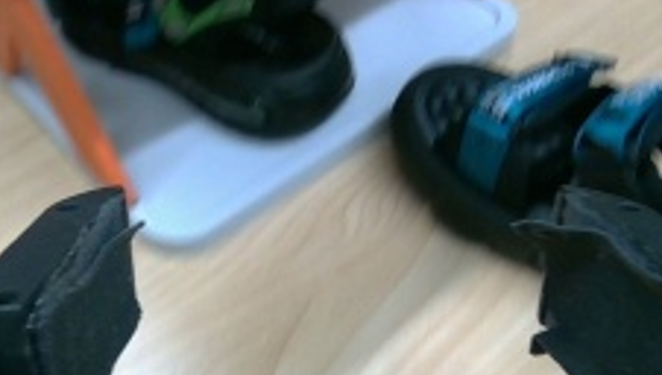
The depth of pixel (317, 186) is 29.4 cm.
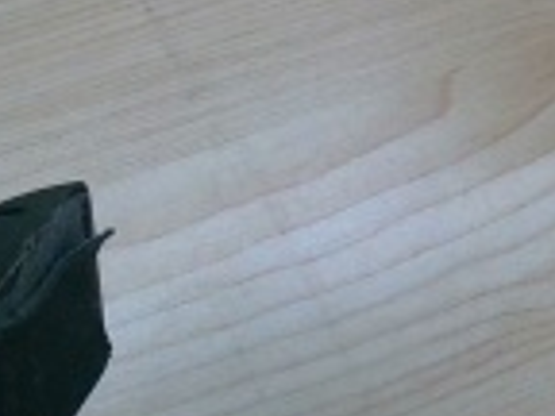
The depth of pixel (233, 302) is 19.4 cm.
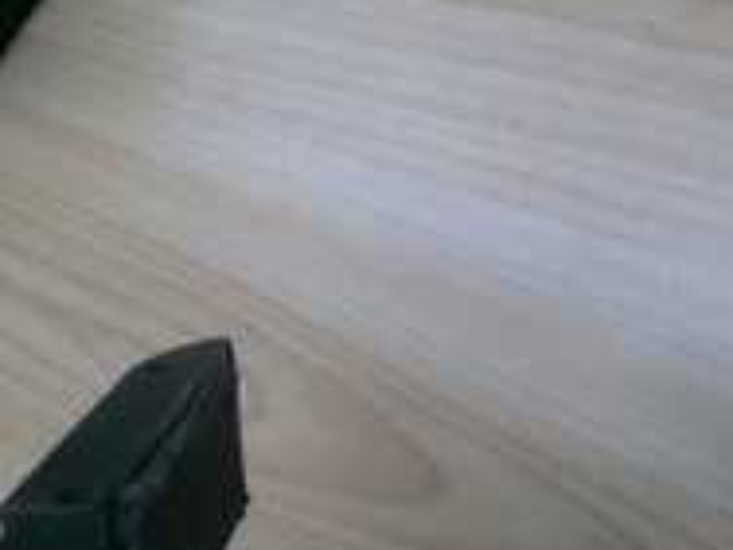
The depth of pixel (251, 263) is 17.1 cm.
